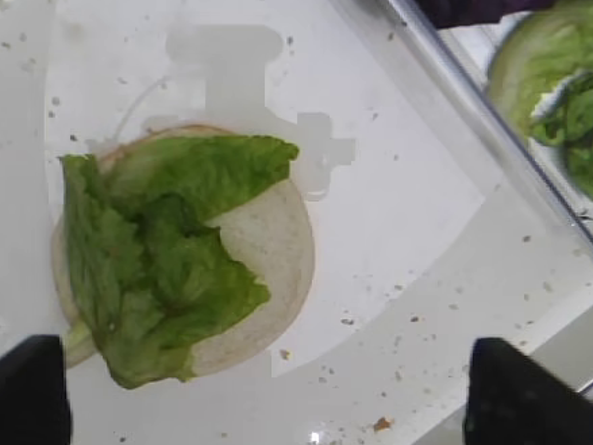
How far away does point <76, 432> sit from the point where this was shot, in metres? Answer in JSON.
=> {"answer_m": 0.265}
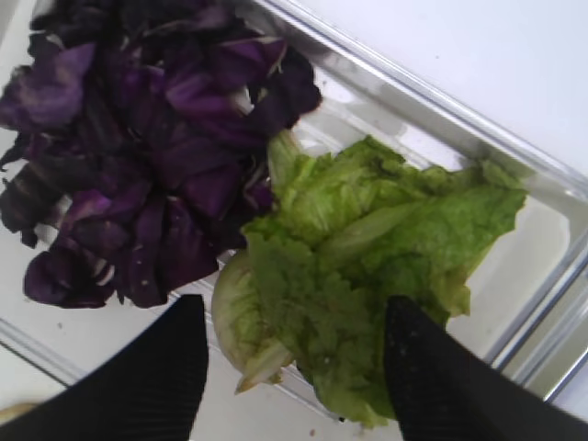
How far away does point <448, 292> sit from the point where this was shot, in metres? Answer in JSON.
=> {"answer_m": 0.148}
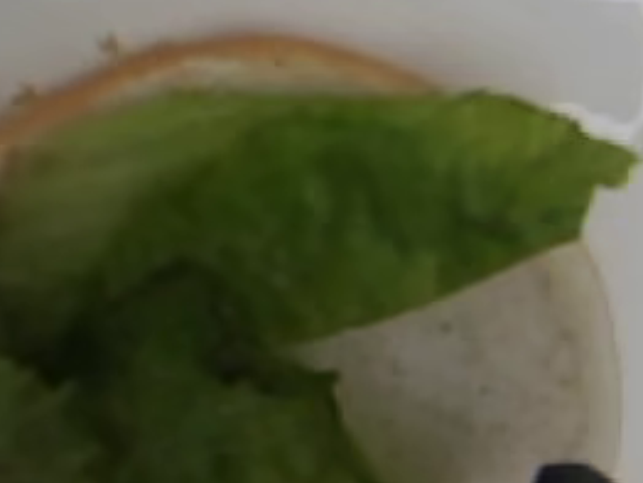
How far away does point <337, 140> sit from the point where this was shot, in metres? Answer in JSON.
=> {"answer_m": 0.123}
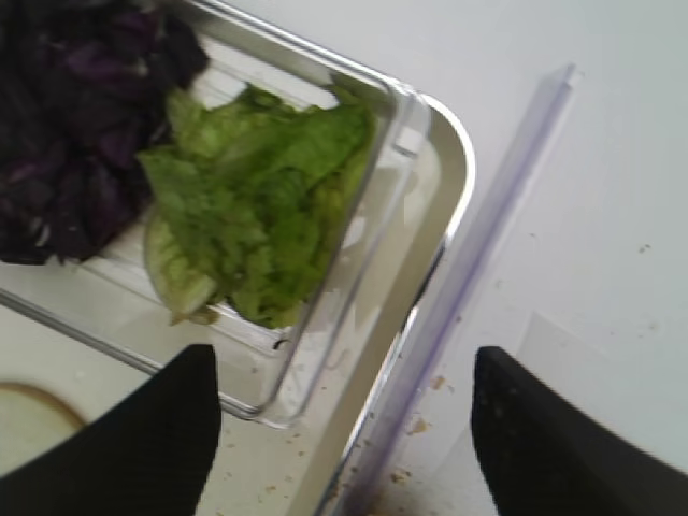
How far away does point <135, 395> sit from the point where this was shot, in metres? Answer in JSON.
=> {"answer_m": 0.093}
